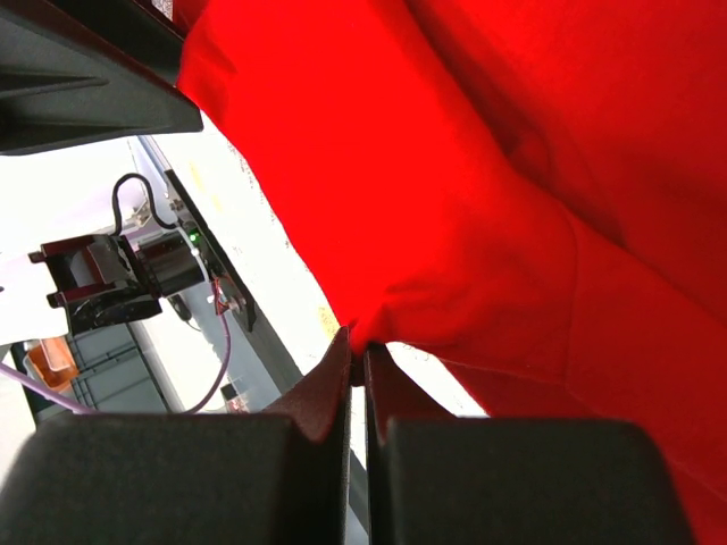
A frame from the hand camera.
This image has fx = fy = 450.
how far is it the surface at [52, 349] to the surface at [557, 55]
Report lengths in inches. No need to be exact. 112 inches.
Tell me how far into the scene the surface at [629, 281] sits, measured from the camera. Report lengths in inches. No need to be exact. 3 inches.
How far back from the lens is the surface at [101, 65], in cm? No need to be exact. 15 centimetres.
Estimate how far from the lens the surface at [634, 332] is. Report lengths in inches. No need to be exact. 3 inches.
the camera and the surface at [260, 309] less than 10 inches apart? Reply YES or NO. NO.
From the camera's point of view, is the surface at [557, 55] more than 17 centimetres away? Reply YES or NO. NO.
